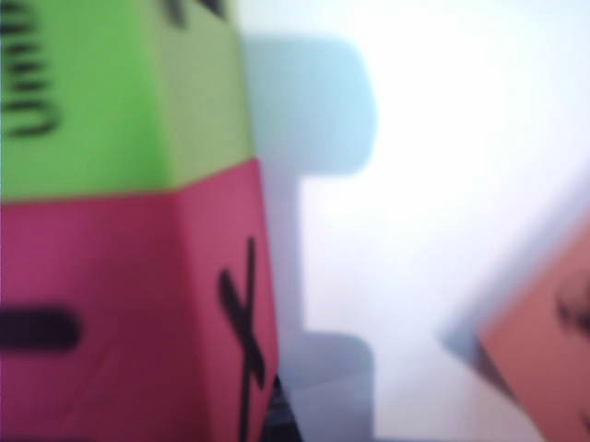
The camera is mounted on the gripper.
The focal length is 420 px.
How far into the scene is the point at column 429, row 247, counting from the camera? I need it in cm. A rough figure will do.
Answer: 10 centimeters.
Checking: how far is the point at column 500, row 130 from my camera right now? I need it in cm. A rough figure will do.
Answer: 9 centimeters.
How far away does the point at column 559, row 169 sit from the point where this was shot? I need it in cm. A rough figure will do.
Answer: 9 centimeters.
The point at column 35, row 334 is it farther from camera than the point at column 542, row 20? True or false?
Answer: False.
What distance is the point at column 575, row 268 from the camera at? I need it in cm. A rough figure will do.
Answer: 9 centimeters.
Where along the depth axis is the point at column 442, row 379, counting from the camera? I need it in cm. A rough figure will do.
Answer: 10 centimeters.
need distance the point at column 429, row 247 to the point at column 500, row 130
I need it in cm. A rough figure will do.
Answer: 3 centimeters.
